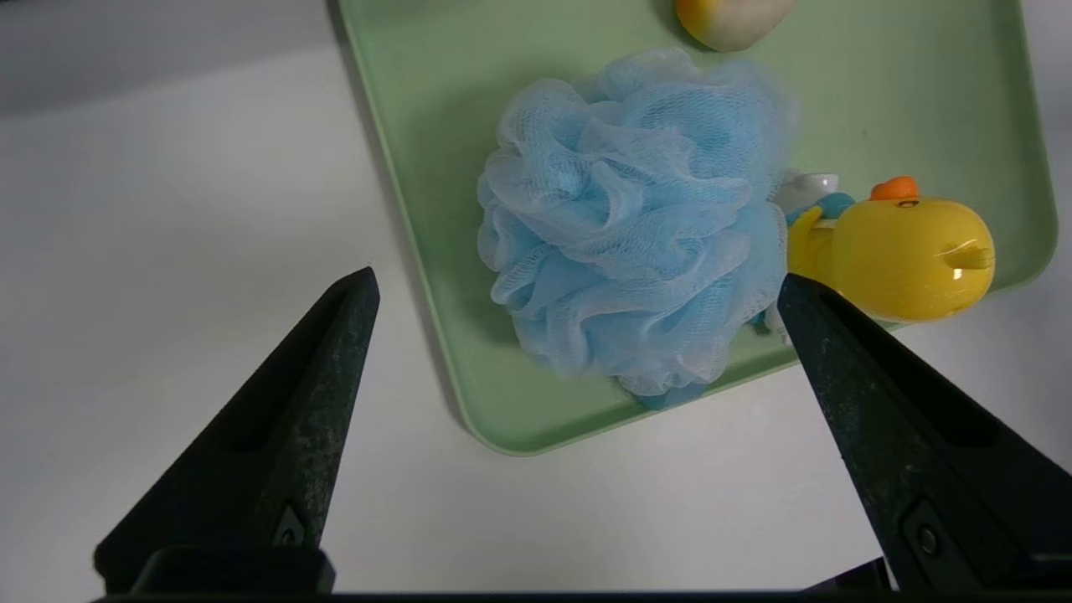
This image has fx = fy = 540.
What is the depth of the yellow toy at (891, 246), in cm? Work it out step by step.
Physical size ≈ 7.8 cm
Opposite edges: (813, 206), (983, 294)
Size in pixels = √((983 - 813)² + (294 - 206)²) = 191 px
Depth = focal length · physical size / size in pixels = 540 · 7.8 / 191 = 22.1 cm
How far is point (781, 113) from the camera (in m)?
0.192
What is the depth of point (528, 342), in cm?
23.2
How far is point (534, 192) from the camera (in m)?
0.194
